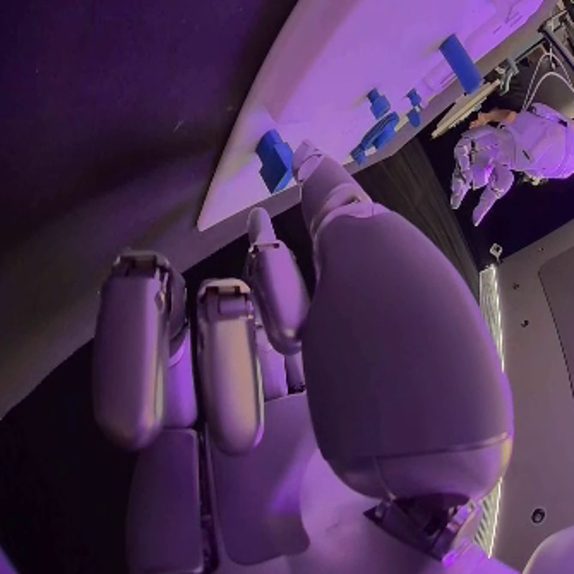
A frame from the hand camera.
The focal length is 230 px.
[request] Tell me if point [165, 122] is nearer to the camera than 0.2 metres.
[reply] yes
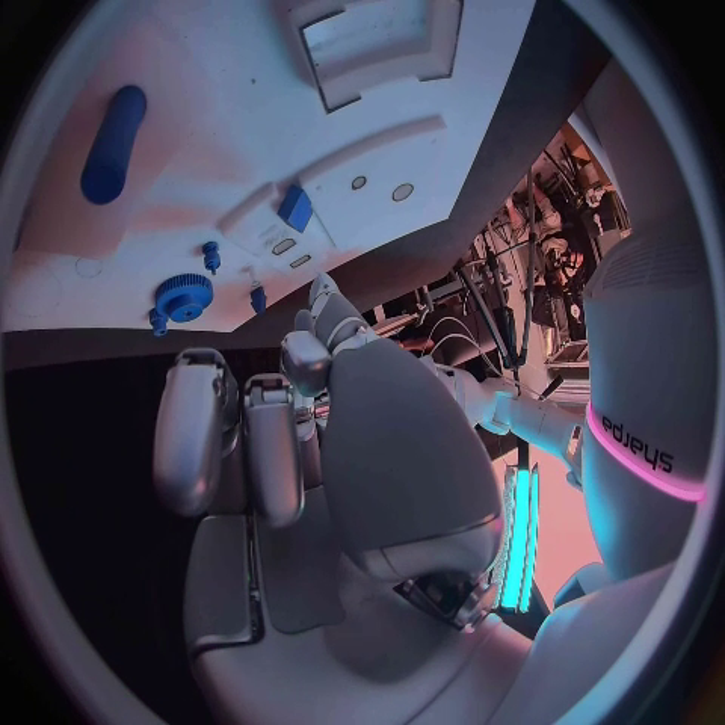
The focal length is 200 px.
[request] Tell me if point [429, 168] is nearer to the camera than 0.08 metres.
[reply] no
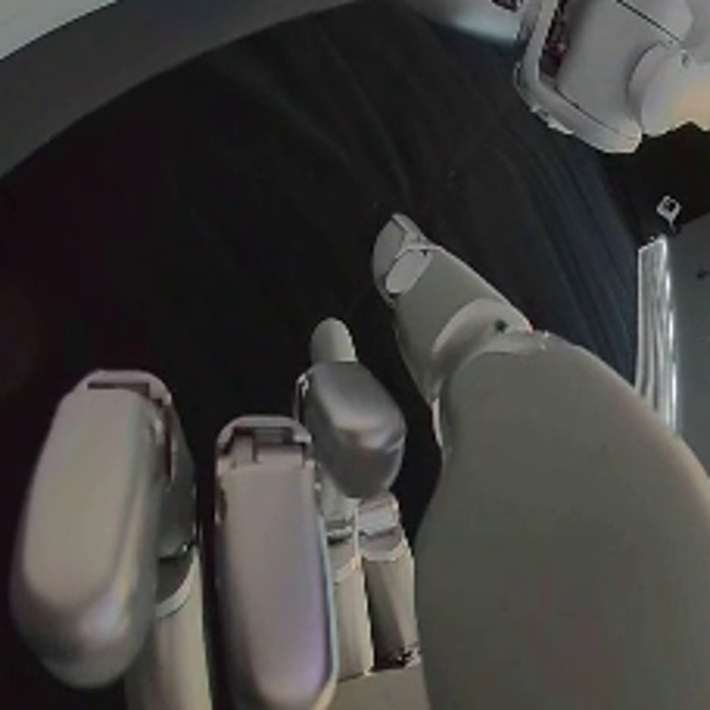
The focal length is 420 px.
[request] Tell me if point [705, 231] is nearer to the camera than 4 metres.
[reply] yes
